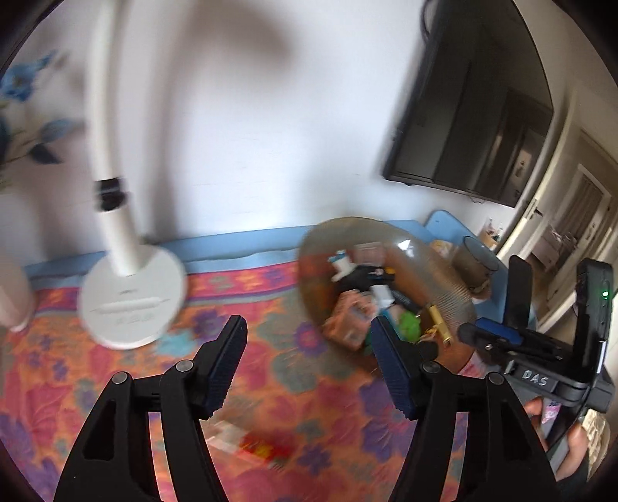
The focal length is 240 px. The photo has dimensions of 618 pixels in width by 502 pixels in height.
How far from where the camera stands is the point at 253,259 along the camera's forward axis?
1.118 ft

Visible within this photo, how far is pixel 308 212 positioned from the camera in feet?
1.46

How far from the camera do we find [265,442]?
0.17 m

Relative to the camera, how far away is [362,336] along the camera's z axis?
25.2 cm

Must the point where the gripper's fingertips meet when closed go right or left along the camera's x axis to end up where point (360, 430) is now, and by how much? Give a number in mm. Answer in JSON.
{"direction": "right", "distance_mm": 57}

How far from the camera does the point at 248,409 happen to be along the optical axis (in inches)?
7.67

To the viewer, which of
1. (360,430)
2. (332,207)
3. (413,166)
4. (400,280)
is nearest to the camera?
(360,430)

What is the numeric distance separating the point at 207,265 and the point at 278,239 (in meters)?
0.14

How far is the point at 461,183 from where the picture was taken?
1.367 ft

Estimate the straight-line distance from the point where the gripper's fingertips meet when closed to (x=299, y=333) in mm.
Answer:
156

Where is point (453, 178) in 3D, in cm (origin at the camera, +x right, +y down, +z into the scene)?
(29.4, -16.0, 39.0)

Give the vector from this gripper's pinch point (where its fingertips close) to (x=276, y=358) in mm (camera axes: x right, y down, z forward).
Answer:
(-33, 76, 115)

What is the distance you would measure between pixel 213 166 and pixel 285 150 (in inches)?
4.36

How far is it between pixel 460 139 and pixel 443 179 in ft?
0.29

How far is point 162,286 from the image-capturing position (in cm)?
25.4

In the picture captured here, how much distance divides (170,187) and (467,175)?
567 millimetres

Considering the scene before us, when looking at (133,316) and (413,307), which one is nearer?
(133,316)

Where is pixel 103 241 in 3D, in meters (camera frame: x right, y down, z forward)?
(-0.326, -0.027, 0.277)

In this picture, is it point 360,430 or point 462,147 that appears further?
point 462,147

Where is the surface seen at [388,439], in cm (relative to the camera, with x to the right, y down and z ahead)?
(8.9, 19.7, 19.1)

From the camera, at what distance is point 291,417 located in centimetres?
19.9

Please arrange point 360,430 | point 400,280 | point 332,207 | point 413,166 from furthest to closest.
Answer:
point 332,207 > point 400,280 > point 413,166 > point 360,430

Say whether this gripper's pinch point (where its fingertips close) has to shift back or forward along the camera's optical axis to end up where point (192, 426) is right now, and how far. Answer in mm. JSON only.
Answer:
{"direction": "back", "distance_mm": 86}

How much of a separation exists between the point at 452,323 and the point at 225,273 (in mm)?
337

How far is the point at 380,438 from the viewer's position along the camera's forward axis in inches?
7.54

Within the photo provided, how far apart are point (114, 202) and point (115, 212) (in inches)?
0.46

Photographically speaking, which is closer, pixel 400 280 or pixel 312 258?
pixel 312 258
